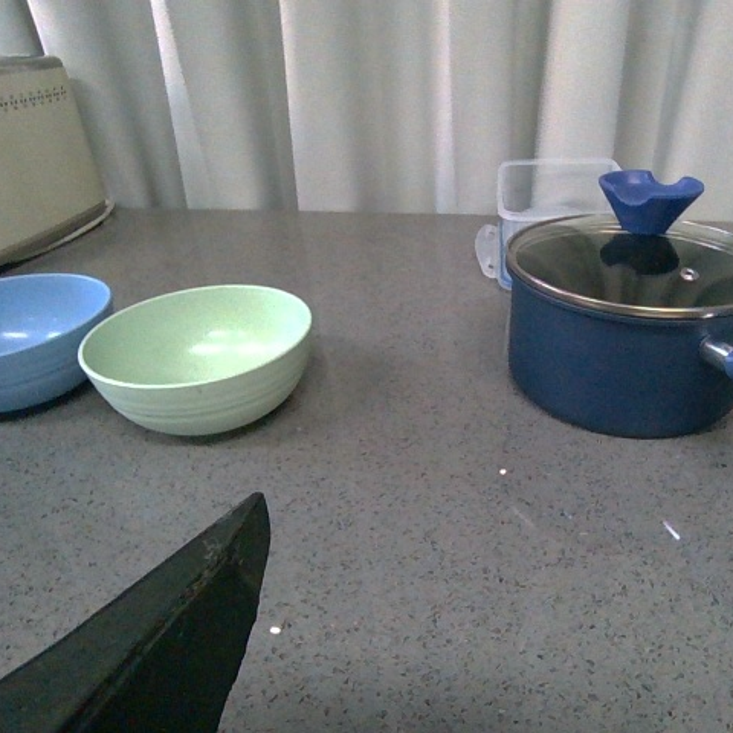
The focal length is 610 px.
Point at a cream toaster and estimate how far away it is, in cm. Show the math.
Pixel: (35, 182)
Edge pixels: (39, 57), (39, 251)
Span in pixels = 251 - 57 = 194 px
Actual span ≈ 21.3 cm
Depth = focal length × actual span / span in pixels = 610 × 21.3 / 194 = 67.0 cm
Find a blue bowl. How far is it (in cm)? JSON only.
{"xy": [32, 319], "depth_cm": 46.0}
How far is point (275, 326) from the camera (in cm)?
43.0
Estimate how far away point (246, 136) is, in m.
0.762
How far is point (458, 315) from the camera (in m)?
0.528
